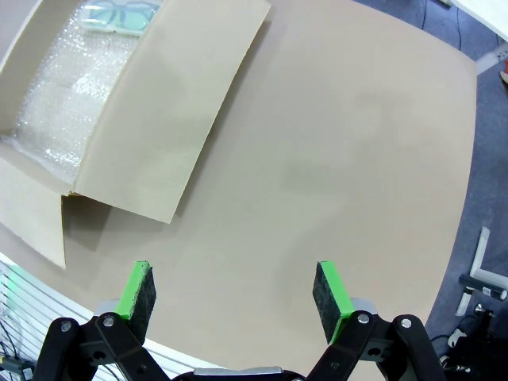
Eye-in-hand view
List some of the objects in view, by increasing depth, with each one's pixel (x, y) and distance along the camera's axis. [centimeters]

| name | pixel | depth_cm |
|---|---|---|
| open cardboard box | [144, 148] | 31.1 |
| eyeglasses | [127, 17] | 35.1 |
| clear bubble wrap | [62, 105] | 38.0 |
| white wire rack | [28, 306] | 39.3 |

